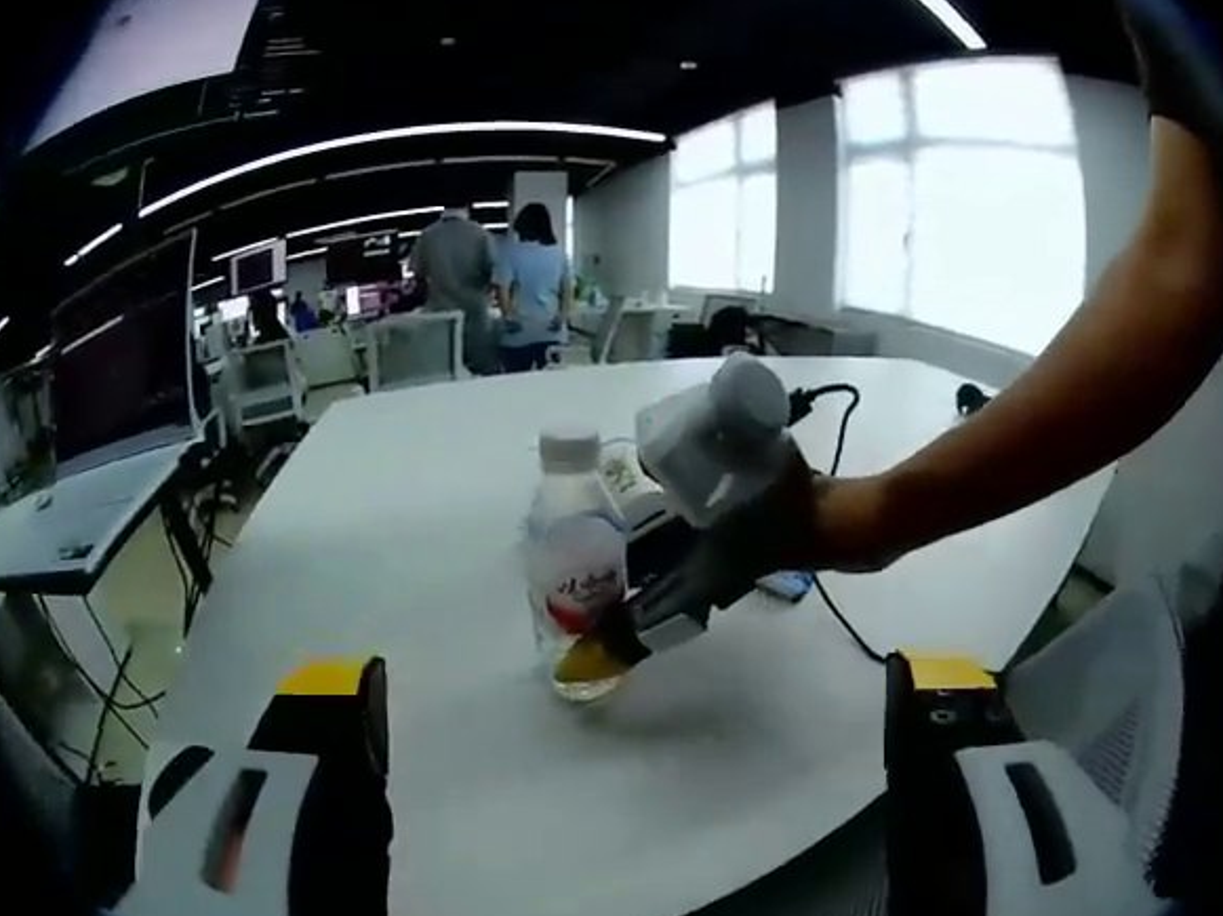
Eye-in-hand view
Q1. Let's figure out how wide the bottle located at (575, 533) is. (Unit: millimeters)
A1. 52 millimeters

